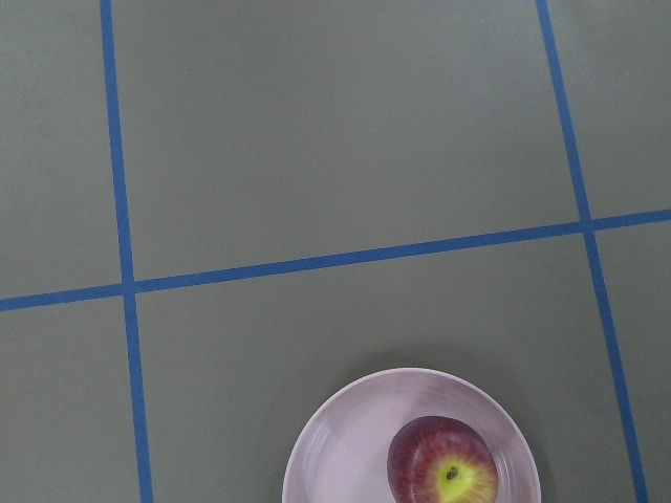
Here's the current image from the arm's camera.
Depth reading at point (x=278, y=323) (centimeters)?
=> 41.3 cm
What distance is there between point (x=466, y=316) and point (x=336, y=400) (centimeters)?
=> 13.2 cm
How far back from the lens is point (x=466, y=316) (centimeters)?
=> 41.8 cm
